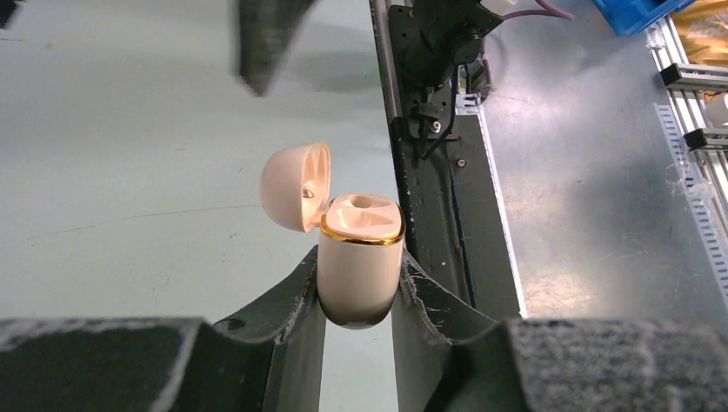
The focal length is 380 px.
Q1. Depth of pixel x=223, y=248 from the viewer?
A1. 0.37 metres or so.

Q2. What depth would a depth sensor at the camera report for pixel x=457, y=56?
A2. Approximately 0.40 metres.

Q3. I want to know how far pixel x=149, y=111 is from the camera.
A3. Roughly 0.39 metres.

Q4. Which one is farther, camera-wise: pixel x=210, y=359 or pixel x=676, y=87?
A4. Pixel x=676, y=87.

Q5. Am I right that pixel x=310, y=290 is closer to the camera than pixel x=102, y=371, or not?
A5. No

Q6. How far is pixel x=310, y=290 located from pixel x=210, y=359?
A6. Roughly 0.06 metres.

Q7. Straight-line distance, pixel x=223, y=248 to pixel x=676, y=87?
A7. It's about 0.76 metres.

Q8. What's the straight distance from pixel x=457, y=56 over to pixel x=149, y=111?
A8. Looks like 0.33 metres.

